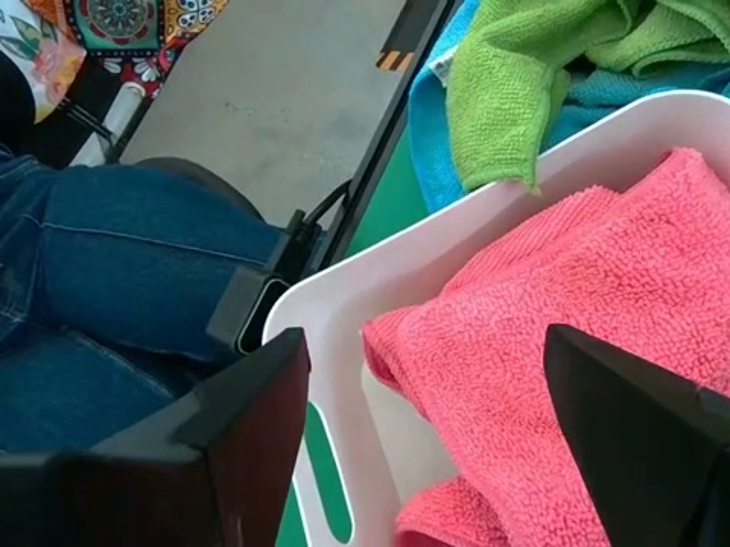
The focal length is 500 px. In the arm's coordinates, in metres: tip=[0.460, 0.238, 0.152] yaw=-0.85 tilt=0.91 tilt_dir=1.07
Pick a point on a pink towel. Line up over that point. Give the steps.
Pink towel: at (607, 289)
Going straight down, the gripper lands at: (498, 421)
Gap right in the picture ≈ 0.044 m
Gap up in the picture ≈ 0.039 m
Picture right, in the arm's axes = (cos(yaw), sin(yaw)) = (cos(-0.85), sin(-0.85)) = (0.660, -0.751)
Picture up, in the arm's axes = (-sin(yaw), cos(yaw)) = (0.751, 0.660)
Move = gap right · picture right + gap up · picture up = 0.044 · (0.660, -0.751) + 0.039 · (0.751, 0.660) = (0.058, -0.007) m
Target = tip + move = (0.460, 0.238) + (0.058, -0.007) = (0.518, 0.231) m
Length of the move = √(0.058² + (-0.007)²) = 0.058 m
Lined up to begin with (within 0.02 m)? 0.058 ≥ 0.02, so no
